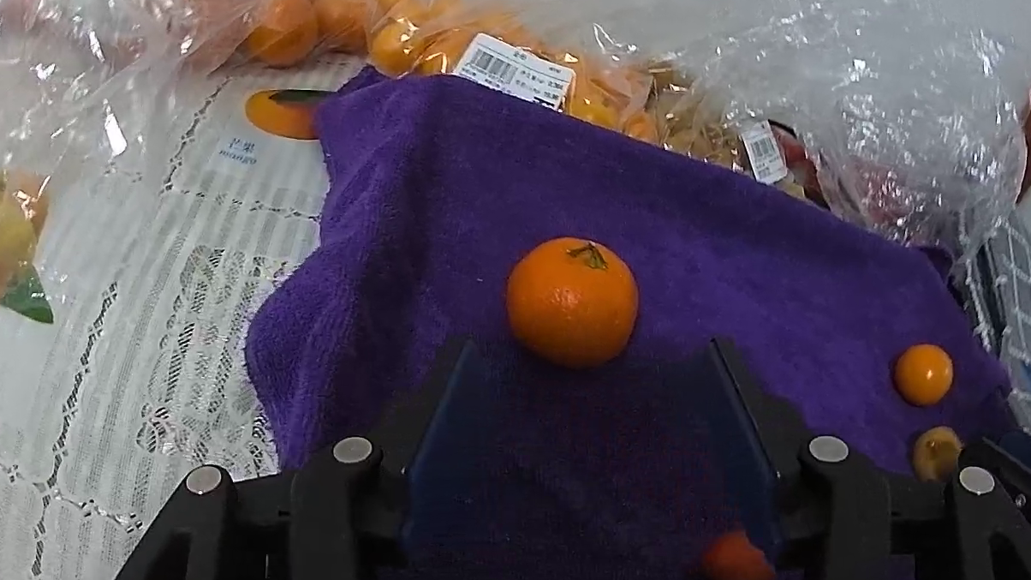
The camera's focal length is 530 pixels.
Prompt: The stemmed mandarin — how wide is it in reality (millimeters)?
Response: 42

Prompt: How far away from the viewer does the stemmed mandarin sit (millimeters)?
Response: 155

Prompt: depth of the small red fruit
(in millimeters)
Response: 125

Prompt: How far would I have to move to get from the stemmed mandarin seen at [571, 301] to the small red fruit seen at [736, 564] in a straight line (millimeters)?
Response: 95

